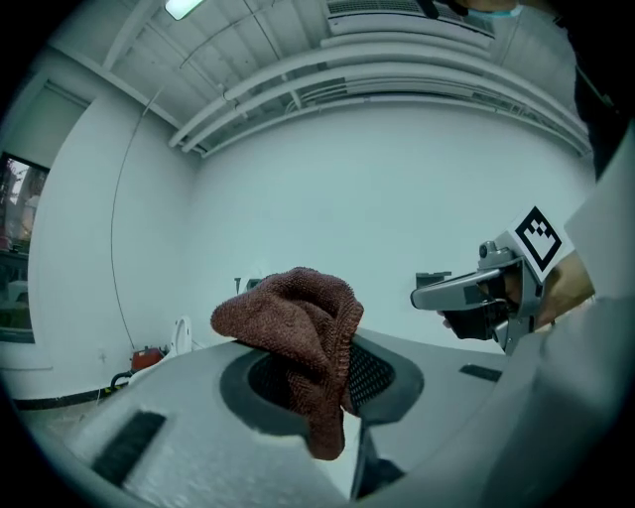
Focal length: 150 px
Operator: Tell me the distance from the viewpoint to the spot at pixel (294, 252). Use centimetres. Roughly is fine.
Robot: approx. 96 cm
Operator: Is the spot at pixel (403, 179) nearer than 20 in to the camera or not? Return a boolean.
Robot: false
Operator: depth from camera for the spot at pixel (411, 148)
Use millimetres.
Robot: approx. 827 mm
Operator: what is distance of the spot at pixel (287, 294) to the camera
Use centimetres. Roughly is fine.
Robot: approx. 8 cm
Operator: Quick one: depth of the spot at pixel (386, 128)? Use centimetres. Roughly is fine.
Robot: approx. 89 cm
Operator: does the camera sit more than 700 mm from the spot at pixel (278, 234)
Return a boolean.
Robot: true
